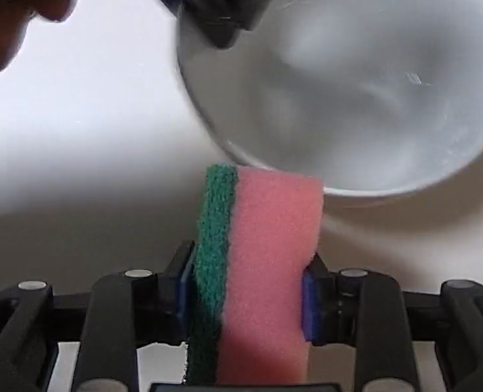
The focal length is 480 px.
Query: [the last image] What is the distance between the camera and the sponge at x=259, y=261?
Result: ~12 centimetres
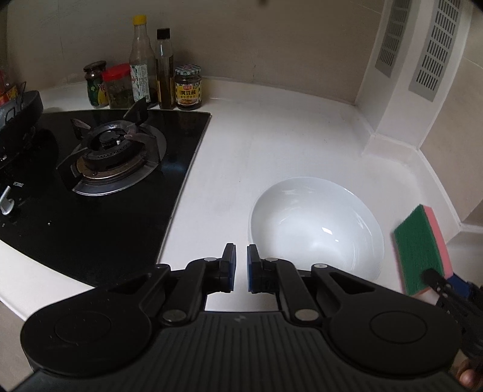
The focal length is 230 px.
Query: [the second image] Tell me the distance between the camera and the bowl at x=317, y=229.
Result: ~29 centimetres
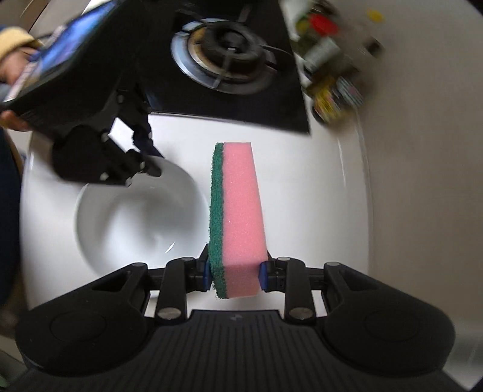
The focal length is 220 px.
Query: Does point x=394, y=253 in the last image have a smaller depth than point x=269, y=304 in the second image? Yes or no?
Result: no
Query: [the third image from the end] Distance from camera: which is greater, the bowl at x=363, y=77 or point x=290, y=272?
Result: the bowl at x=363, y=77
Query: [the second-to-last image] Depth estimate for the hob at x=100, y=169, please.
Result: ~32 centimetres
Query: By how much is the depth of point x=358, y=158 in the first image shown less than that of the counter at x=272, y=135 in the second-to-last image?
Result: 16 centimetres
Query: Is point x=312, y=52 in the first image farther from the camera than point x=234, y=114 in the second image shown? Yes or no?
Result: no
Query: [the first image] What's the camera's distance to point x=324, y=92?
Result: ~30 centimetres
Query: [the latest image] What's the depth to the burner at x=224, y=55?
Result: ~34 centimetres
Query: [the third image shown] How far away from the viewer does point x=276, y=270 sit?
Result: ~10 centimetres
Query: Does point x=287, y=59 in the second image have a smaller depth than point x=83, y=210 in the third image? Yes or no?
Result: no
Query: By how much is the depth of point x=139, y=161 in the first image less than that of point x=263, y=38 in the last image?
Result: 11 centimetres
